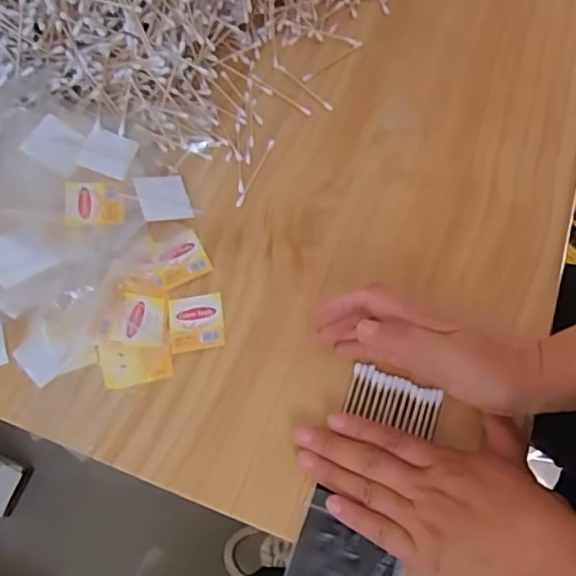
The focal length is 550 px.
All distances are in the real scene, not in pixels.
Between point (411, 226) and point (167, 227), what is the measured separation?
18.9 centimetres

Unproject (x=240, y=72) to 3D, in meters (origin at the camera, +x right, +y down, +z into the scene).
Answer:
(-0.044, -0.200, 0.509)

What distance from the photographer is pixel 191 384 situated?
38.0cm

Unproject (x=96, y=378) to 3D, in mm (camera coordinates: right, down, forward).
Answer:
(-136, 64, 389)

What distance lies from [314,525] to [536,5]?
1.709 feet

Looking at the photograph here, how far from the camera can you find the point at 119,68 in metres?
0.455

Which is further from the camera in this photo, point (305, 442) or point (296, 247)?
point (296, 247)

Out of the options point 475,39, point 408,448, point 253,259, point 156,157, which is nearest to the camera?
point 408,448

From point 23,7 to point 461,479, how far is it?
474 millimetres

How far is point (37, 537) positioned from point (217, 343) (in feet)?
2.187

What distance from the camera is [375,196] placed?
0.439 m

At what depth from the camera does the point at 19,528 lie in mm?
855

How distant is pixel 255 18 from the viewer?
53.4 cm

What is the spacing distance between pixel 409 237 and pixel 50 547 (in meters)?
0.765

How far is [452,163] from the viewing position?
1.485 ft

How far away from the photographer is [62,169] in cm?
43.3

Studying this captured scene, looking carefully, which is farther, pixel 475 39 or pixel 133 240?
pixel 475 39

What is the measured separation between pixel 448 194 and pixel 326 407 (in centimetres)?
19.6

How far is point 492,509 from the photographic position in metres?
0.292

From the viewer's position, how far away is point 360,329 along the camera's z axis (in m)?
0.328

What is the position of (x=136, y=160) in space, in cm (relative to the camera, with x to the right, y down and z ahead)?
(-12.6, -10.6, 45.6)

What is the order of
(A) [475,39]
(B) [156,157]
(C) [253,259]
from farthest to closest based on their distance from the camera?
1. (A) [475,39]
2. (B) [156,157]
3. (C) [253,259]

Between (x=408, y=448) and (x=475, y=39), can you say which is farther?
(x=475, y=39)
